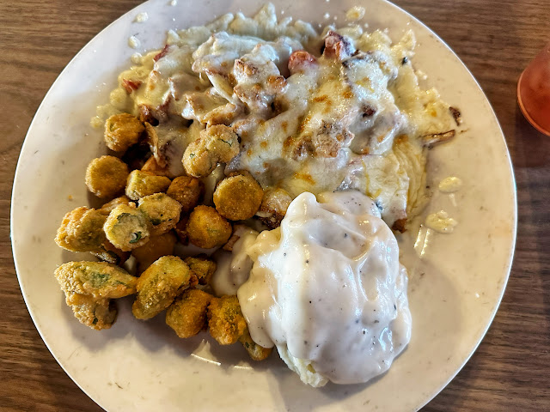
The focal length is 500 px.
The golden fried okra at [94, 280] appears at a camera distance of twenty-six centimetres.
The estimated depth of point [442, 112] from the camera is twenty-nine centimetres.
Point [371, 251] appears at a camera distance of twenty-six centimetres.
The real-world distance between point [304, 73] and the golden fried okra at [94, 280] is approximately sixteen centimetres.
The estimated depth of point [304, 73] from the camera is twenty-nine centimetres.
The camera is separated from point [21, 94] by thirty-four centimetres.
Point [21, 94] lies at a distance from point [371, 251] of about twenty-six centimetres.
